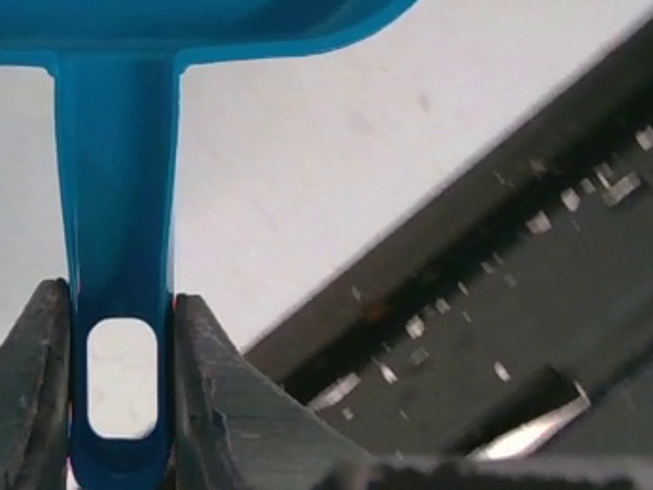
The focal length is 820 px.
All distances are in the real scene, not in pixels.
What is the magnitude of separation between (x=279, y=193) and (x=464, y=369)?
8.5cm

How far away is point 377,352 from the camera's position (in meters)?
0.276

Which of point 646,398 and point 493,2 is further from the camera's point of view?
point 646,398

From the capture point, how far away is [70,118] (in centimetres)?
13.0

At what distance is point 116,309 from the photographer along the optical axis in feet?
0.440

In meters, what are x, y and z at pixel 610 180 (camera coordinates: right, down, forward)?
(0.091, -0.022, 0.295)

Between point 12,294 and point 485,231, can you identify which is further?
point 485,231

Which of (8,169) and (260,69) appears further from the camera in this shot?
(260,69)

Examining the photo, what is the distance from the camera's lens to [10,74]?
9.20 inches

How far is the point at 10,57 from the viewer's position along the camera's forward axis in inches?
4.98

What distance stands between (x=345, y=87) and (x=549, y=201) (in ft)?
0.258

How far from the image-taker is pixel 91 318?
0.432ft

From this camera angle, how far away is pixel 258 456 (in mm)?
76

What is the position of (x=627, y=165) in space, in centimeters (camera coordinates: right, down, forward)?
(9.7, -2.7, 29.7)

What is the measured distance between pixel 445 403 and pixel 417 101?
99mm

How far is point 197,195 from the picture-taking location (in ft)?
0.836

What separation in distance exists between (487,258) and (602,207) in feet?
0.140

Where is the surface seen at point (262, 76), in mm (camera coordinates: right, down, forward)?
(-21, -53, 258)

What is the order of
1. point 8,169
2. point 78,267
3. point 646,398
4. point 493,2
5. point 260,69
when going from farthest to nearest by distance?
point 646,398
point 493,2
point 260,69
point 8,169
point 78,267

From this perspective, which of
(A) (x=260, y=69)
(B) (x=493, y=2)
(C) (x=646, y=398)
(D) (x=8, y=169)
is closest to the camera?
(D) (x=8, y=169)

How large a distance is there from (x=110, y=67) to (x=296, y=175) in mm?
135

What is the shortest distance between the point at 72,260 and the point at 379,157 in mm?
156

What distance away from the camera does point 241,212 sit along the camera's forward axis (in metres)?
0.260
